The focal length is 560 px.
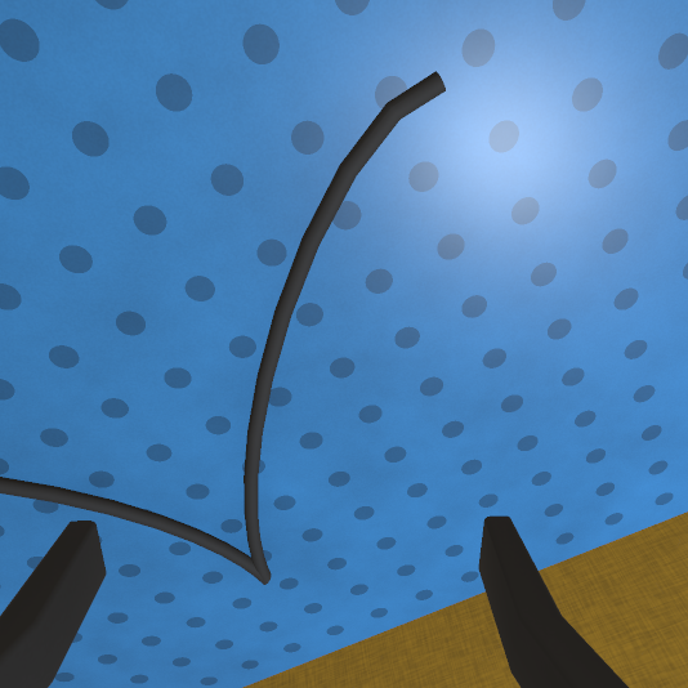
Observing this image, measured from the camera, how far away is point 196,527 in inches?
9.75

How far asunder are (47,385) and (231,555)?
111mm

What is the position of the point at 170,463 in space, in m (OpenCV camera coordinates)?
(-0.069, 0.047, 0.225)

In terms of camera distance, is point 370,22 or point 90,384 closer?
point 370,22

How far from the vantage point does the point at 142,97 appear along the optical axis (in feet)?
0.492

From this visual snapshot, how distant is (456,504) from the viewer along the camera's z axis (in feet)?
0.864

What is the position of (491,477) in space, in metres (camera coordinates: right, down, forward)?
(0.067, 0.061, 0.256)

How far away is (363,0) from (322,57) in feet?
0.056

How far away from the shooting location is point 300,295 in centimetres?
19.0

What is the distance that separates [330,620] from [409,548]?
67 millimetres

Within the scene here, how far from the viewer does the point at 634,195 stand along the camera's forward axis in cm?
18.6

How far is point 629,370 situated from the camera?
0.230m

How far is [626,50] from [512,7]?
0.038 metres

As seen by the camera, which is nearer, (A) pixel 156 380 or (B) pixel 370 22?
(B) pixel 370 22

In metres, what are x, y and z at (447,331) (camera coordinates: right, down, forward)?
(0.038, -0.005, 0.207)

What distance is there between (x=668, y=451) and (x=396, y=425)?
0.136m

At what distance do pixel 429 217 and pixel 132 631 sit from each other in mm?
251

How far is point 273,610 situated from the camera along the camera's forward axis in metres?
0.291

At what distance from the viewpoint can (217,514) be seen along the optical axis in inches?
9.64

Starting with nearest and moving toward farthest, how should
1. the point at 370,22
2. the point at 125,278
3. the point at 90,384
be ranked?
1. the point at 370,22
2. the point at 125,278
3. the point at 90,384

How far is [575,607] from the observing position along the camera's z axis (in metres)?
0.561

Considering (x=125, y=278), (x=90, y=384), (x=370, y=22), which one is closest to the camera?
(x=370, y=22)
